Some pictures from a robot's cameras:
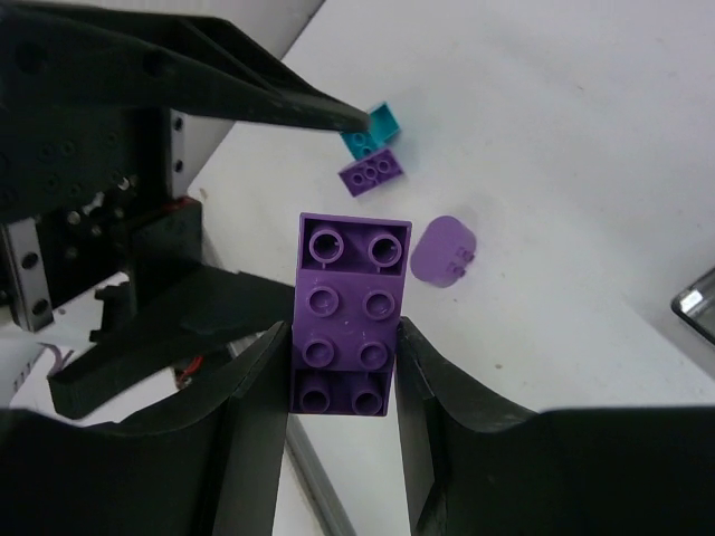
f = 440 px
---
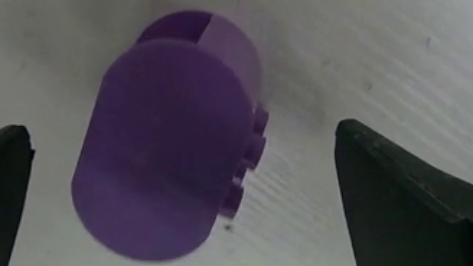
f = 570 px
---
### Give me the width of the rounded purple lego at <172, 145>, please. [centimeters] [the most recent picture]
I'd estimate 4cm.

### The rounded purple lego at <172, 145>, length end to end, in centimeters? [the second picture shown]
It's 7cm long.

